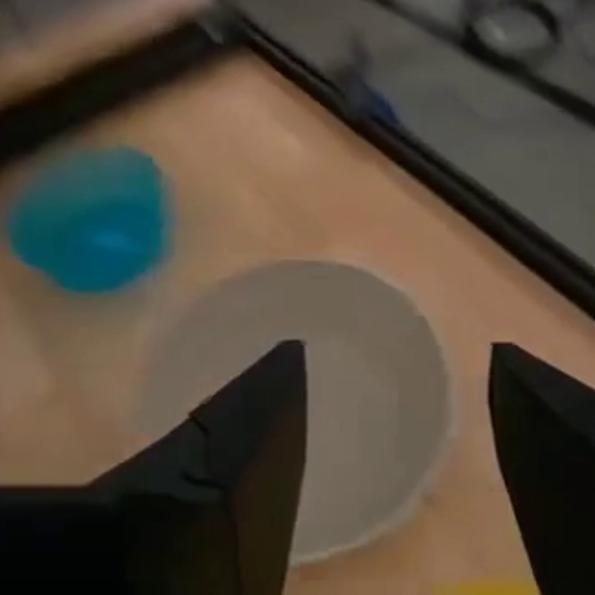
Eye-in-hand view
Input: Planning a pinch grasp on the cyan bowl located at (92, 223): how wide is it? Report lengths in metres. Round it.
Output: Approximately 0.11 metres.
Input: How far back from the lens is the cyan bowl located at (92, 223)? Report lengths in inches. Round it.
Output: 17 inches from the camera.
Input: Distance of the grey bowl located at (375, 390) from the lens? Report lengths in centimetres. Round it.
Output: It's about 37 centimetres away.
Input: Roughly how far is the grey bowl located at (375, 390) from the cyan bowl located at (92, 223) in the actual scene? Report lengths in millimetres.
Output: Around 234 millimetres.
